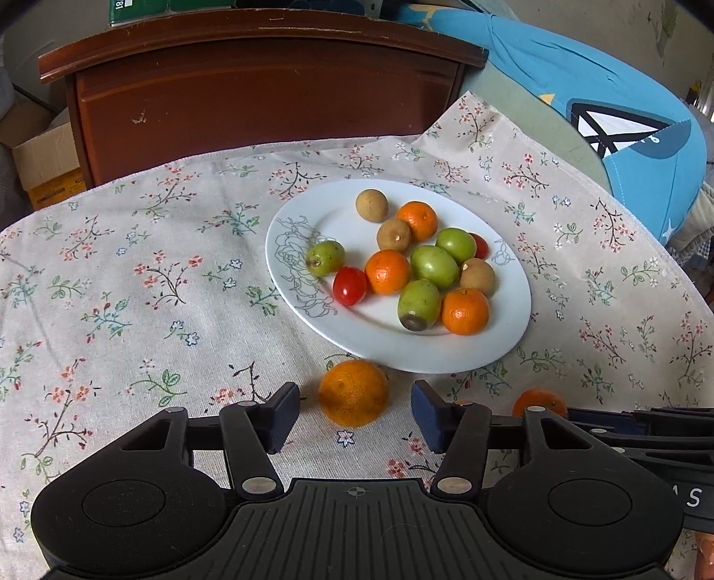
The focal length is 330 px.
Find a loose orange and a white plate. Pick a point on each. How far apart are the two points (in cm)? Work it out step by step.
Loose orange: at (353, 393), depth ≈ 15.1 cm
White plate: at (393, 353), depth ≈ 18.4 cm
Gap across the image ≈ 2.6 cm
Depth gap = 18.4 − 15.1 = 3.3 cm
Straight-line distance = √(gap across the image² + depth gap²) = √(2.6² + 3.3²) = 4.2 cm
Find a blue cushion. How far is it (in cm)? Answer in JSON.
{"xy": [603, 112], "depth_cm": 22.2}
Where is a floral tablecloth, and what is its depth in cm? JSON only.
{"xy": [134, 290], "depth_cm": 19.3}
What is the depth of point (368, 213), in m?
0.262
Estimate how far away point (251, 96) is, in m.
0.270
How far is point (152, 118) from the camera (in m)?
0.233
